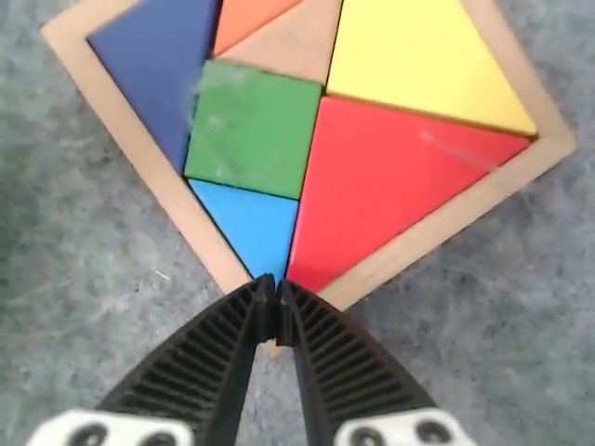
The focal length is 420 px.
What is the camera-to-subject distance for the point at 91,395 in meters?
0.137

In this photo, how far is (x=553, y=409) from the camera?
0.150 metres

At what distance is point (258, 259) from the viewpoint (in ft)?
0.444

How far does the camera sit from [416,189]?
135 millimetres

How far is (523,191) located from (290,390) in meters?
0.105

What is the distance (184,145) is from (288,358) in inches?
3.09

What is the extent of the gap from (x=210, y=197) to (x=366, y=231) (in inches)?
2.02

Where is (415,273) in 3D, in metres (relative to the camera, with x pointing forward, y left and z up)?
(0.145, -0.042, -0.019)

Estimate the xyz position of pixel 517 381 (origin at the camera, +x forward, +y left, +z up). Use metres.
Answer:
(0.149, -0.079, -0.058)

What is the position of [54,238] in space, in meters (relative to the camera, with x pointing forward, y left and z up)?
(0.136, 0.077, -0.007)

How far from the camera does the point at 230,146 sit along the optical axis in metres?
0.135

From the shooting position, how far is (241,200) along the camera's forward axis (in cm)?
13.5

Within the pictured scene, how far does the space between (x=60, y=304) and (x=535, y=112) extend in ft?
0.538

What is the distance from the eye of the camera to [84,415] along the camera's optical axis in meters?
0.074

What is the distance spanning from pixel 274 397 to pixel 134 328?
52mm

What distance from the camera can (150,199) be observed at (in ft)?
0.456

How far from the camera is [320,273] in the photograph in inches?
5.38

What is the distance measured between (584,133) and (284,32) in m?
0.107
